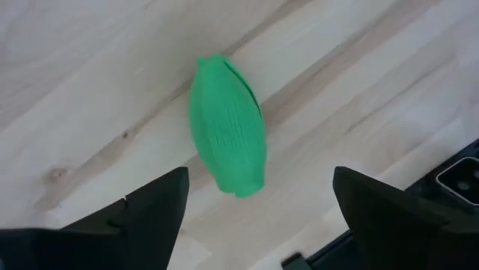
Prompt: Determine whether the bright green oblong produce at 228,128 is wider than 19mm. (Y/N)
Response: Y

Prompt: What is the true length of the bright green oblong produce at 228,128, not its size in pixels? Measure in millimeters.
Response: 88mm

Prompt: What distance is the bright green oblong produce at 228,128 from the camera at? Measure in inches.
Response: 5.4in

